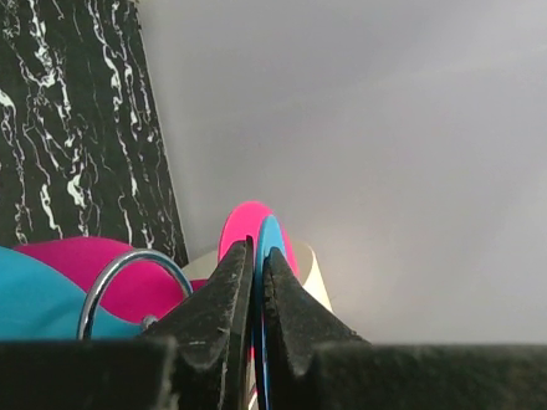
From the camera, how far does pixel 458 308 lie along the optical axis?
75.0 centimetres

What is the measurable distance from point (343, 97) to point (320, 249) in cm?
25.0

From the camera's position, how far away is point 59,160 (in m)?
0.580

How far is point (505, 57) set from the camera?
680 mm

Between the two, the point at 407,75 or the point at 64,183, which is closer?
the point at 64,183

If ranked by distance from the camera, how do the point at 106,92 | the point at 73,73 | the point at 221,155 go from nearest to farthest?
the point at 73,73 → the point at 106,92 → the point at 221,155

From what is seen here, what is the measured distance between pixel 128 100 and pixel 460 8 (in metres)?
0.510

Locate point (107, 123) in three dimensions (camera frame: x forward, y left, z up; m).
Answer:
(0.680, 0.235, 0.115)

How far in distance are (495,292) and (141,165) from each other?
56.5 centimetres

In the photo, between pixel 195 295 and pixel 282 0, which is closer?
pixel 195 295

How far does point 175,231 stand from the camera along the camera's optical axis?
814 millimetres

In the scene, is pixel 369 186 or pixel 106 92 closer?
pixel 106 92

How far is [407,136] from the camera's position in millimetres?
742

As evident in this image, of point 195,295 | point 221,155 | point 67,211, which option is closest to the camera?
point 195,295

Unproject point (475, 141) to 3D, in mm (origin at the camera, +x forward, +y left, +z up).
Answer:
(707, -293, 93)

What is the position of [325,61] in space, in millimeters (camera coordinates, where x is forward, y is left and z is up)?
(770, -82, 229)

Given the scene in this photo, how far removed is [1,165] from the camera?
499 mm

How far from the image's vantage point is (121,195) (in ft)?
2.253

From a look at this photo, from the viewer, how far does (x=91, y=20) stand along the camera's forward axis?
2.227ft

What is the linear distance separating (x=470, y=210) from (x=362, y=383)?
2.455ft

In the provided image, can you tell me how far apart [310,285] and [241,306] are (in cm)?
54.6

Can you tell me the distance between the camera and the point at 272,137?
81.5 centimetres

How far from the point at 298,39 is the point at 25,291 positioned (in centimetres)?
70.3
